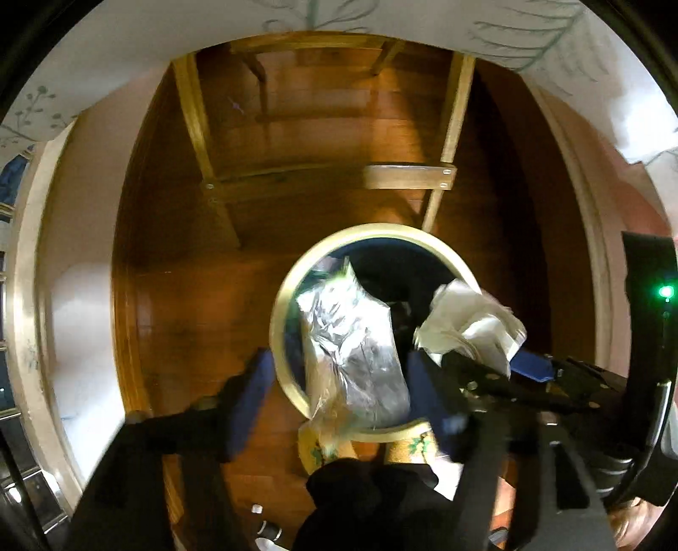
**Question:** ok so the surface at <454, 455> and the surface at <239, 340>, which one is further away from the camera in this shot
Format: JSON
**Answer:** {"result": "surface at <239, 340>"}

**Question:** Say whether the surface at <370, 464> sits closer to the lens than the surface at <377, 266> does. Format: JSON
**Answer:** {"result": false}

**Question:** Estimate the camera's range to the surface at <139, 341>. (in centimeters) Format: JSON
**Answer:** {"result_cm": 46.1}

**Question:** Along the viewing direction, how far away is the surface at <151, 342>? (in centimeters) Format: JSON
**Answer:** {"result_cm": 46.7}

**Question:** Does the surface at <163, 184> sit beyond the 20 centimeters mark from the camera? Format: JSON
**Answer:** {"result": true}

